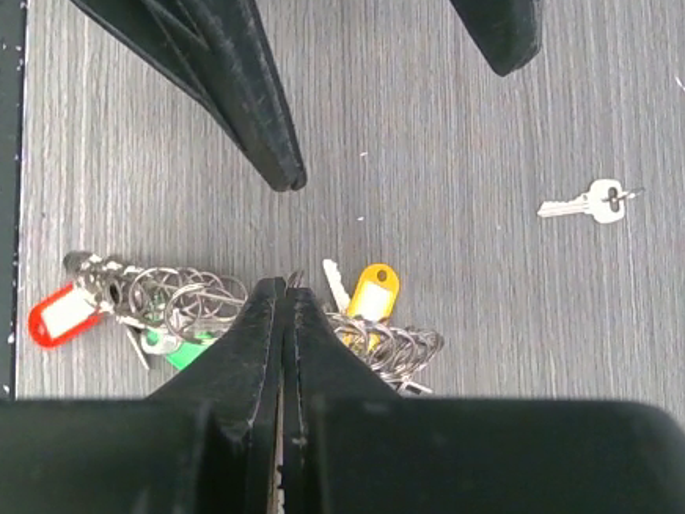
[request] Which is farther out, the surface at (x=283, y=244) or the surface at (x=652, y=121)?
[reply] The surface at (x=652, y=121).
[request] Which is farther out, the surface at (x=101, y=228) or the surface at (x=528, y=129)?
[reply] The surface at (x=528, y=129).
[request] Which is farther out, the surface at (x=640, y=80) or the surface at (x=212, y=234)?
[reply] The surface at (x=640, y=80).
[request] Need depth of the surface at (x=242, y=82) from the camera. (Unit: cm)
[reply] ~12cm.
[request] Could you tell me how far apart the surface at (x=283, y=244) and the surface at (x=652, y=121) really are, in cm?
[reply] ~23cm.
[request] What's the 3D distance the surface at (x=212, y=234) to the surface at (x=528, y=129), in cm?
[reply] ~18cm.
